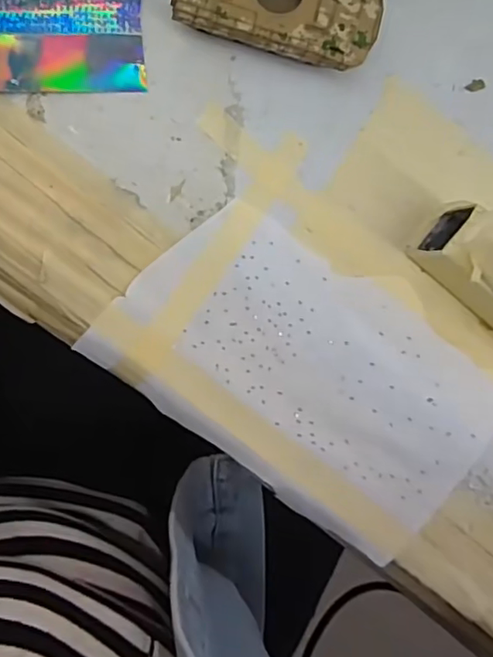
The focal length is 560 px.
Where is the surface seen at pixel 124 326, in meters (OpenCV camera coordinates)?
(-0.058, -0.002, 0.264)

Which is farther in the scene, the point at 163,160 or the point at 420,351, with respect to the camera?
the point at 420,351

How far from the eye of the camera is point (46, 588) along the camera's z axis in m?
0.233

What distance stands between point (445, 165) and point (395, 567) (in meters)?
0.201

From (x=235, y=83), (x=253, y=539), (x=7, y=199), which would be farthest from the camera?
(x=253, y=539)

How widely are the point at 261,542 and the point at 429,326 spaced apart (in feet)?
0.838

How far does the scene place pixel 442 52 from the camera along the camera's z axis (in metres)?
0.291

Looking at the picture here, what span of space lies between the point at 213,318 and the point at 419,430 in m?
0.118

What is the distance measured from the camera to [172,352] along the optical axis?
0.272 metres

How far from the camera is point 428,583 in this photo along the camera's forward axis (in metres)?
0.316

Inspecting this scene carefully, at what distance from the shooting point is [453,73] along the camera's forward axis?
0.293m

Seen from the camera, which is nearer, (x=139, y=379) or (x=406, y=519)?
(x=139, y=379)

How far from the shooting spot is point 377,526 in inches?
12.02

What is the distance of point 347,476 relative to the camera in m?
0.299

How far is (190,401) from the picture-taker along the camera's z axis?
27.9cm

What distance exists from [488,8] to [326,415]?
228mm

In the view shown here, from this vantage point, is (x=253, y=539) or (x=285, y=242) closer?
(x=285, y=242)

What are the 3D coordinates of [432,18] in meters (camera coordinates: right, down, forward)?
(0.098, -0.164, 0.289)

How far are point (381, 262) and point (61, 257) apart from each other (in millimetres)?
158

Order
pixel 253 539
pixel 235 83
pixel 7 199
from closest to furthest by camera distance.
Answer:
pixel 7 199 < pixel 235 83 < pixel 253 539

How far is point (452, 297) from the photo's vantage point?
0.304 metres

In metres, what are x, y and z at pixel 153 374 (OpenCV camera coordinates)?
(-0.046, 0.021, 0.275)

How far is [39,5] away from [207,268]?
0.153 meters
